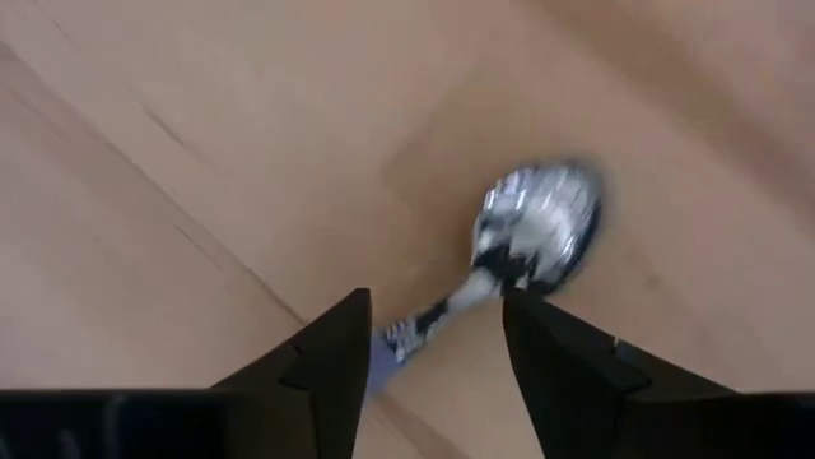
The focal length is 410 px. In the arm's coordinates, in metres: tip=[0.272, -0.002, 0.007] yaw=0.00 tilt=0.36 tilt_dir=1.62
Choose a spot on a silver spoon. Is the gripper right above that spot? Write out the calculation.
Silver spoon: at (516, 262)
Where the gripper would land: (439, 291)
Offset right in the image ≈ 0.023 m
Offset up in the image ≈ 0.010 m
Image right, in the arm's axes = (cos(yaw), sin(yaw)) = (cos(0.00), sin(0.00)) = (1.000, 0.000)
Image up, in the arm's axes = (-sin(yaw), cos(yaw)) = (0.000, 1.000)
Move = offset right × image right + offset up × image up = 0.023 × (1.000, 0.000) + 0.010 × (0.000, 1.000) = (0.023, 0.010) m
New position = tip + move = (0.272, -0.002) + (0.023, 0.010) = (0.295, 0.008) m
Distance to move = √(0.023² + 0.010²) = 0.025 m
Lined up (within 0.02 m)? 0.025 ≥ 0.02, so no
